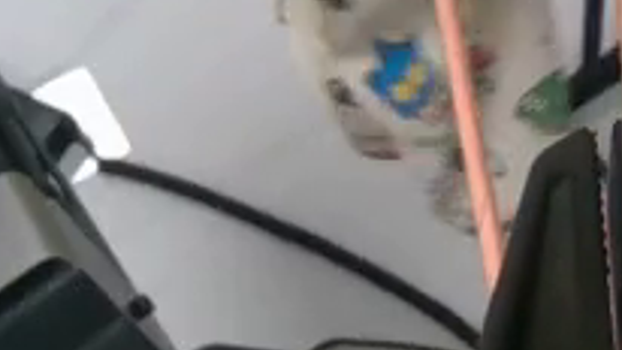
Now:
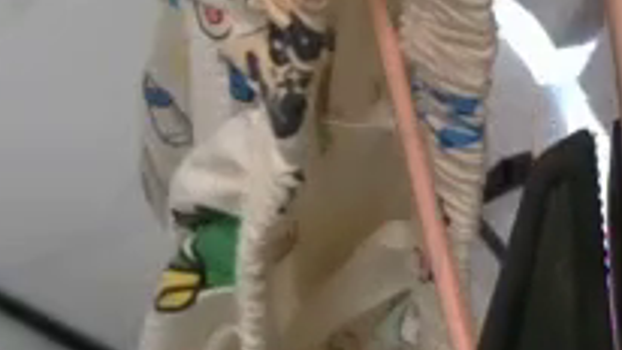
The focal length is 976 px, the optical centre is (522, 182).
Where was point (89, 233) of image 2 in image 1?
[290, 130]
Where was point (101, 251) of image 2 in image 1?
[302, 145]
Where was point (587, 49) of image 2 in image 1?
out of view
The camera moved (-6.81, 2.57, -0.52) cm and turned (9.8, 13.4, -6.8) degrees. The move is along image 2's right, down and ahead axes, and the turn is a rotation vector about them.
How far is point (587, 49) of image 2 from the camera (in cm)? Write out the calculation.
Match in image 1: out of view, so can't triangulate
Depth ≈ 144.6 cm
